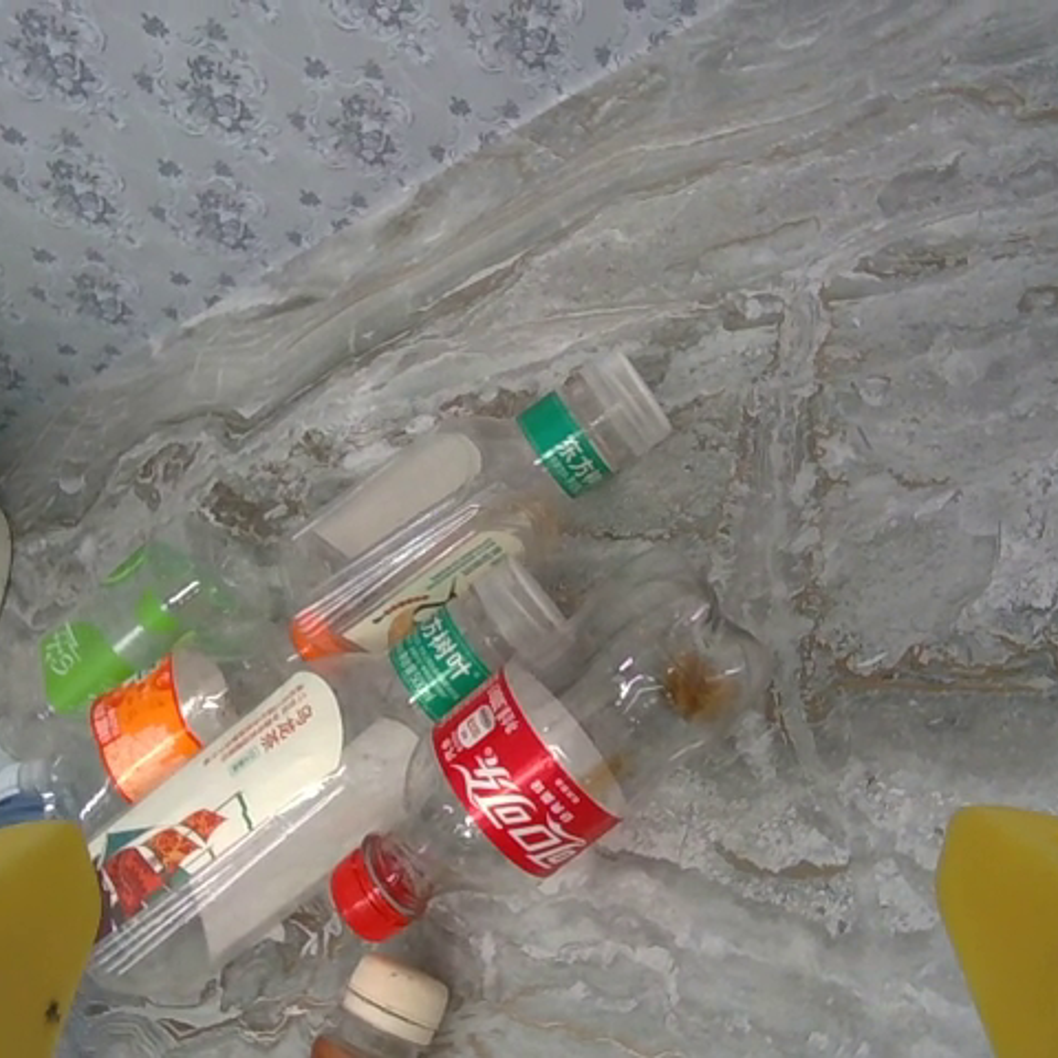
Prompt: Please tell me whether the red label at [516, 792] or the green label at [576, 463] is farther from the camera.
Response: green label

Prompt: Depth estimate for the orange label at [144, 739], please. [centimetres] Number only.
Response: 35.2

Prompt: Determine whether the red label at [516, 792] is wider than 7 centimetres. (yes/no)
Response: no

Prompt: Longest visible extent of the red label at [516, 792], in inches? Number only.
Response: 2.2

